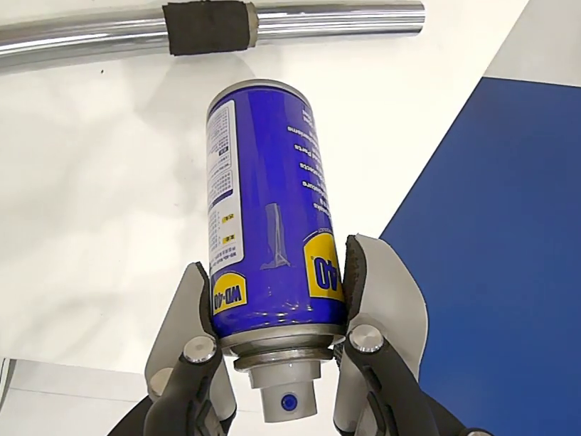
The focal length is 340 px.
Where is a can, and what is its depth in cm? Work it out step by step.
Position in the image: (263, 181)
Endpoints: (209, 258), (335, 241)
Apparent span = sqrt((335 - 209)**2 + (258 - 241)**2) = 127 px
Real span ~ 4.0 cm
Depth = focal length * real span / apparent span = 340 * 4.0 / 127 = 10.7 cm
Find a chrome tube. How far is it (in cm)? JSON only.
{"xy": [62, 36], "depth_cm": 12.5}
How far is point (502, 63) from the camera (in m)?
1.051
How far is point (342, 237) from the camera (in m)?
0.241
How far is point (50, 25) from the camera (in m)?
0.126
